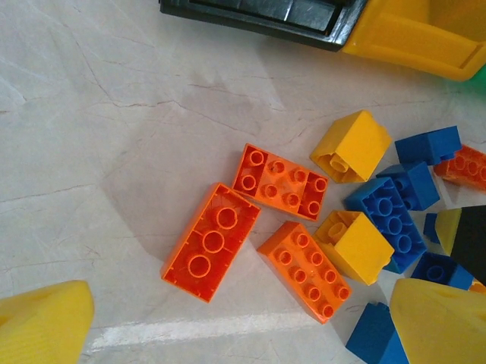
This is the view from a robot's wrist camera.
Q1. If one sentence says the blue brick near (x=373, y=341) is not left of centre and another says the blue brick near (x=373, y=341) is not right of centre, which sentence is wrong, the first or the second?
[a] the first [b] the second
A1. [b]

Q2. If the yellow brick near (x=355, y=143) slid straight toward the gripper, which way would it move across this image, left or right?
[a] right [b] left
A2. [b]

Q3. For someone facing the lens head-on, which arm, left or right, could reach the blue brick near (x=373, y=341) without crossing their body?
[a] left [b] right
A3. [a]

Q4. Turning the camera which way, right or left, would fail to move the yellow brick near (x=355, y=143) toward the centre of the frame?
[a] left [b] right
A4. [a]

